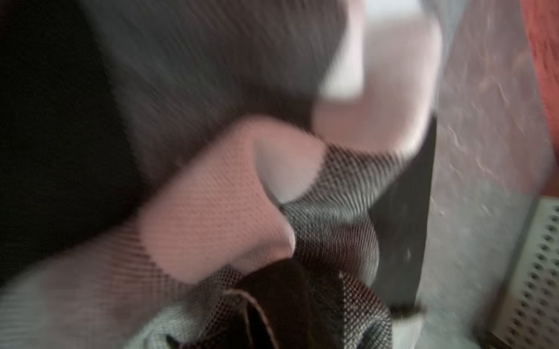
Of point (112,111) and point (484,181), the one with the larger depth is point (484,181).
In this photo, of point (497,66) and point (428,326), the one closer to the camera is point (497,66).
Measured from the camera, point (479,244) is 25.4 centimetres away.
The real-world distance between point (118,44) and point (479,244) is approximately 39.0 centimetres.
